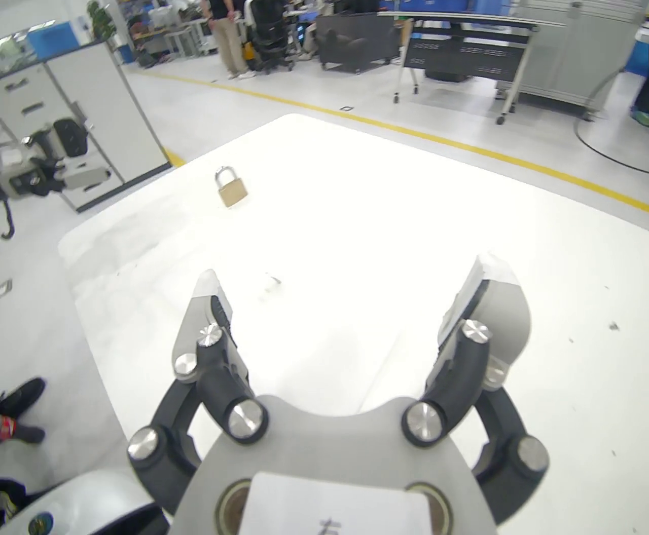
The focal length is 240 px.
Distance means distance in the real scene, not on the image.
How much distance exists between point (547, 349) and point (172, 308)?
418mm

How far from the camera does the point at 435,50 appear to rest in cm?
200.5

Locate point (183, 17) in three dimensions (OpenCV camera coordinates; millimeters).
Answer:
(-2280, -3881, 3570)

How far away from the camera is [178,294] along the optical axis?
12.43 inches

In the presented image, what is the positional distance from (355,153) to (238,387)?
1.643 feet

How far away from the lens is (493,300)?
0.083m

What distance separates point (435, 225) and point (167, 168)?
6.795 feet

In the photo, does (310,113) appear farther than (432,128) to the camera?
Yes

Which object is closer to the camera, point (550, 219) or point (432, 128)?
point (550, 219)

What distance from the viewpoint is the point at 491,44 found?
1758 millimetres

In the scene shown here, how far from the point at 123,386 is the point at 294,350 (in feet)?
0.631

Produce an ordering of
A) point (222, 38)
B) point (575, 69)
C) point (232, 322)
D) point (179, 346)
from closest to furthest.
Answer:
point (179, 346) → point (232, 322) → point (575, 69) → point (222, 38)

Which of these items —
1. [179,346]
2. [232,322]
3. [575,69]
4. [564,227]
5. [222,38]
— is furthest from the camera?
[222,38]

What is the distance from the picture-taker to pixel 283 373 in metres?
0.236

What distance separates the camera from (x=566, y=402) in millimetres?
192

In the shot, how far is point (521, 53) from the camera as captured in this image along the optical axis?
5.489 feet

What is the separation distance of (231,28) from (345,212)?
4.055 meters

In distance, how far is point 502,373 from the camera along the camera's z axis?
7.8cm

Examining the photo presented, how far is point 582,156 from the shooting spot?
1.602 metres

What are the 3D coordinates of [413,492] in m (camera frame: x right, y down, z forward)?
(0.018, 0.047, 0.046)

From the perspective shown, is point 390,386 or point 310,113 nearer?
point 390,386

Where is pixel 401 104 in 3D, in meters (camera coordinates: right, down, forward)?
(0.784, -1.546, 2.393)

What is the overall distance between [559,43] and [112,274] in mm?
3357
